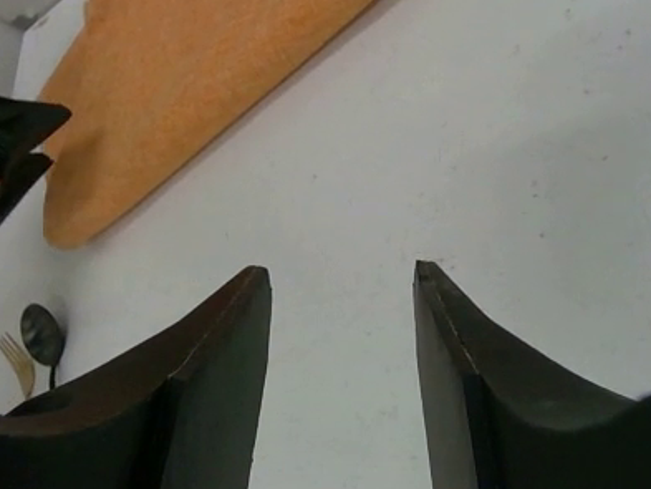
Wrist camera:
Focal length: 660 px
Of pixel (201, 98) and pixel (545, 75), the one farther from the camera is pixel (201, 98).
The camera's distance to pixel (630, 156) comes out to 244 millimeters.
Measured from the camera, pixel (174, 43) is 493 millimeters away.
The distance between the lens and pixel (196, 476) is 87 millimeters.
Measured point to point, pixel (396, 363) and pixel (545, 75) are 147 millimeters apart.
